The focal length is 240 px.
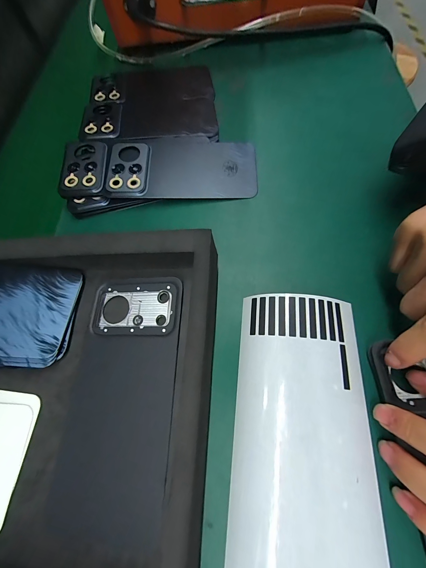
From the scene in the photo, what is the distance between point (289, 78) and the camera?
1.021ft

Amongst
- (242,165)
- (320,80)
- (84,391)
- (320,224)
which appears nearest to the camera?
(84,391)

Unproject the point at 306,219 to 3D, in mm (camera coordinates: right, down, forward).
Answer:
(90, -61, 231)

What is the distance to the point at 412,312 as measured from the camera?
0.157 meters

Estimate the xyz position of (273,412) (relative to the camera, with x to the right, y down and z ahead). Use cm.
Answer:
(4.0, 8.5, 16.0)

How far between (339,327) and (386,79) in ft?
1.059

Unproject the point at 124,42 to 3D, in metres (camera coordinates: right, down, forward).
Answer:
(-0.129, -0.354, 0.353)

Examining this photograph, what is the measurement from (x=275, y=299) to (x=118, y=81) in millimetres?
354

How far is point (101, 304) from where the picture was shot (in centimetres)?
19.2

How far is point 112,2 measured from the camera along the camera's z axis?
0.316 m

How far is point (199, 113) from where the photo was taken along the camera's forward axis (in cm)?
29.6

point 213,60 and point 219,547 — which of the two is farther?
point 213,60

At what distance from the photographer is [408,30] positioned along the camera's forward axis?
1312 mm

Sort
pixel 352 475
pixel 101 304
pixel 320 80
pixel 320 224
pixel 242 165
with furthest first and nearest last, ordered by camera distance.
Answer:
pixel 320 80 > pixel 242 165 > pixel 320 224 > pixel 101 304 > pixel 352 475

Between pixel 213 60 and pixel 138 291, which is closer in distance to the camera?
pixel 138 291

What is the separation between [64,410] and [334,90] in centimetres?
43.0

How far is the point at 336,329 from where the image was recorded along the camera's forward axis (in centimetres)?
17.8

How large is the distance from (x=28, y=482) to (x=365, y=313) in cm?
26.2

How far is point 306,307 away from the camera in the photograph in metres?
0.180

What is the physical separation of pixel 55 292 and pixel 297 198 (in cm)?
23.7

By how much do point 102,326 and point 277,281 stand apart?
147 mm

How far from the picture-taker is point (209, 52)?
337 millimetres

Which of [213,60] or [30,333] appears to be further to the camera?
[213,60]
